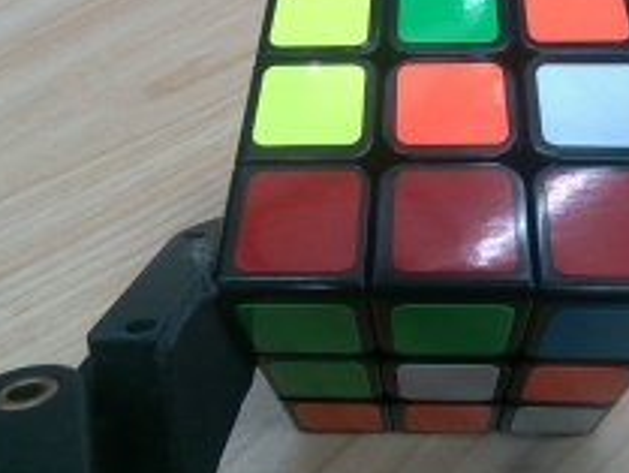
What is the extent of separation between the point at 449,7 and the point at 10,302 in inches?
4.43

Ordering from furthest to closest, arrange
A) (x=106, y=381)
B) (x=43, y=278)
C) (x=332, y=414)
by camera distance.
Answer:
1. (x=43, y=278)
2. (x=332, y=414)
3. (x=106, y=381)

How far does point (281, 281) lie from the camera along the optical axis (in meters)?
0.072

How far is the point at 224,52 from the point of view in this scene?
0.181 meters

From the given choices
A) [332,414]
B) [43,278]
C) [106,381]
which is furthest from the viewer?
[43,278]

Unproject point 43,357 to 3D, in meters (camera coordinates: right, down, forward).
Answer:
(-0.055, 0.025, 0.139)

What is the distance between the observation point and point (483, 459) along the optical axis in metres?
0.114

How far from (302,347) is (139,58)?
12.7 centimetres

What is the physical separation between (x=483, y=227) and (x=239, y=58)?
0.404 ft

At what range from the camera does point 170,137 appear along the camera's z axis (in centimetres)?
16.7

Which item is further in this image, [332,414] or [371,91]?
[332,414]

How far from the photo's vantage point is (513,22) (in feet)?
0.275

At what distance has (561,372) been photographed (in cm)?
8.2

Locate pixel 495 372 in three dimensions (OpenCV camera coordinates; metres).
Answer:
(0.024, 0.018, 0.084)

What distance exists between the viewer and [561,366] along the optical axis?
0.263ft

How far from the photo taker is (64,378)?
0.068 meters

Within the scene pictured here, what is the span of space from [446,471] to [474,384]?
0.113 ft

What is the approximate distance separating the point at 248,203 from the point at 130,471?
32 mm

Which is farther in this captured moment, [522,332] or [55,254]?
[55,254]

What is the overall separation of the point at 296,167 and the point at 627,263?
39 mm

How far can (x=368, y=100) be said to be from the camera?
8.2 cm

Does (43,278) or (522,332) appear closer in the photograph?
(522,332)

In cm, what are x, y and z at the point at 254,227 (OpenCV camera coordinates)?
(-0.7, -0.1, 7.6)
